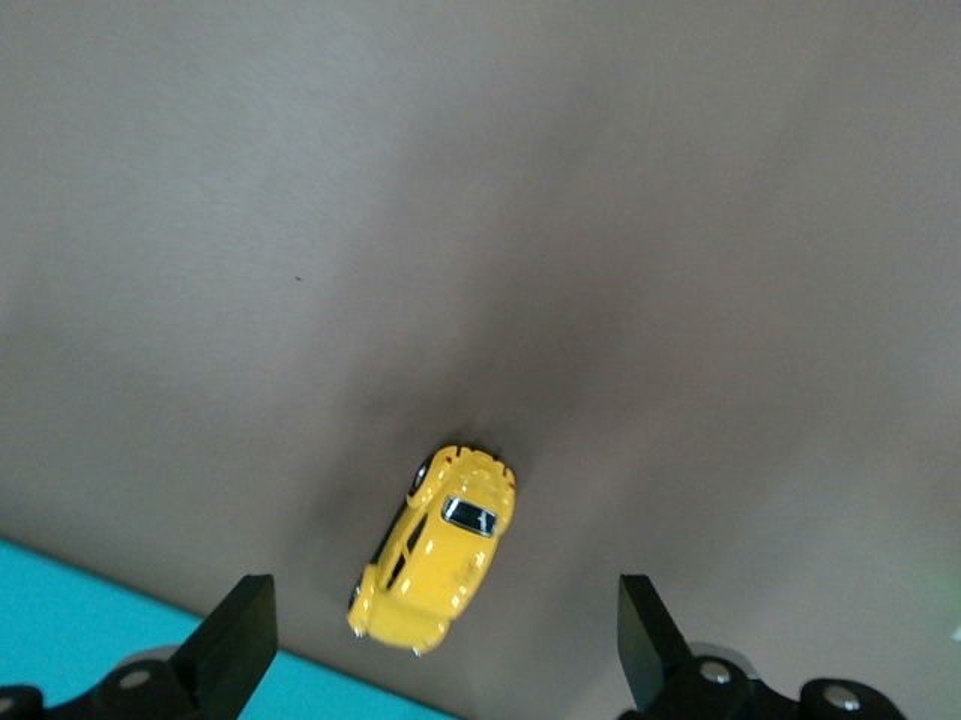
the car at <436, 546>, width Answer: roughly 5 cm
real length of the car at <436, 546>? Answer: Around 10 cm, longest side.
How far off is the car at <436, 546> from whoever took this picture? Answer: About 25 cm from the camera.
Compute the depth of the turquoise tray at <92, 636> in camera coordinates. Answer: About 23 cm.
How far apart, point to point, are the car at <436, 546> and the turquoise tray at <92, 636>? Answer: roughly 14 cm
